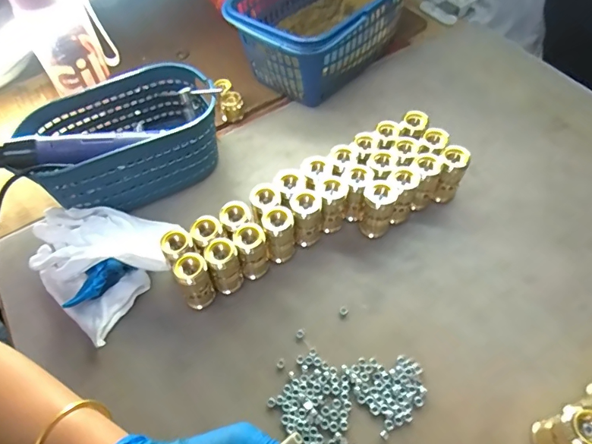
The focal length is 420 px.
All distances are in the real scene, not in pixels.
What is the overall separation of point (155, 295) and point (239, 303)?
0.298ft

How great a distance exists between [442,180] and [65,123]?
0.456 metres

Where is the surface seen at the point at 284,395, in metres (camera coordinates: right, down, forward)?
(-0.010, 0.157, 0.372)

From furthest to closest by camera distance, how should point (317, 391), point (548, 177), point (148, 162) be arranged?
point (548, 177)
point (148, 162)
point (317, 391)

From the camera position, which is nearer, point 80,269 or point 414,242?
point 80,269

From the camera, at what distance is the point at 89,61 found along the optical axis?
1.724 feet

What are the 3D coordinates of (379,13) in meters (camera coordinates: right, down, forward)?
(0.104, -0.261, 0.559)

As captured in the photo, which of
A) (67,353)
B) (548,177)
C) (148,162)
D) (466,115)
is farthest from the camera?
(466,115)

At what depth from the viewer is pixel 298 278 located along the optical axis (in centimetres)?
45.5

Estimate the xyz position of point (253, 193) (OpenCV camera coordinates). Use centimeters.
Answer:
(-4.6, -3.0, 44.5)

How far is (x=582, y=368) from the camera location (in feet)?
1.281

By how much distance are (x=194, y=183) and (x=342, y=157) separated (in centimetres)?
18.7

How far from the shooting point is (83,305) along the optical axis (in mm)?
423

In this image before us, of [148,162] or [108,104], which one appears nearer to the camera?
[148,162]

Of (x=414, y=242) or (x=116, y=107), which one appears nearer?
(x=414, y=242)

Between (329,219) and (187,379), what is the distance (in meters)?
0.221

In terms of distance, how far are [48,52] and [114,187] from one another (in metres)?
0.260

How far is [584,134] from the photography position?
1.815 ft

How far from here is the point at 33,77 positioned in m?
0.672

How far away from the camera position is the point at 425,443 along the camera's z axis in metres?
0.352

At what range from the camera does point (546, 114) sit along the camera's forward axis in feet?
1.893

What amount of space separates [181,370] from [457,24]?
2.220 feet

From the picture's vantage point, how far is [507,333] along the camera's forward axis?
16.18 inches
